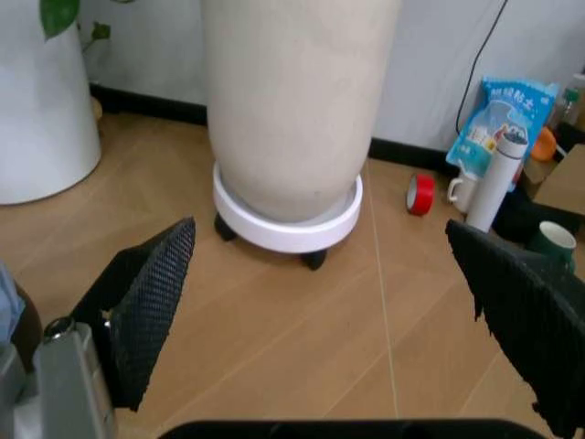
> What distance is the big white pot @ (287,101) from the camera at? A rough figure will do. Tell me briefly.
Relative to the camera, the big white pot @ (287,101) sits at a depth of 0.50 m.
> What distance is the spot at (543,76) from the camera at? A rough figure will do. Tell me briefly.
Relative to the camera, the spot at (543,76) sits at a depth of 0.92 m.
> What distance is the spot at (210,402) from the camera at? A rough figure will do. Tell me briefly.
Relative to the camera, the spot at (210,402) sits at a depth of 0.51 m.
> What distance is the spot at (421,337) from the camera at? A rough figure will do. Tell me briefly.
Relative to the camera, the spot at (421,337) sits at a depth of 0.63 m.
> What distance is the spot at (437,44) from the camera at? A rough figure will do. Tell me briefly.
Relative to the camera, the spot at (437,44) sits at a depth of 0.92 m.
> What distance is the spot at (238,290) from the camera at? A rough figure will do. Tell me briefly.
Relative to the camera, the spot at (238,290) sits at a depth of 0.66 m.
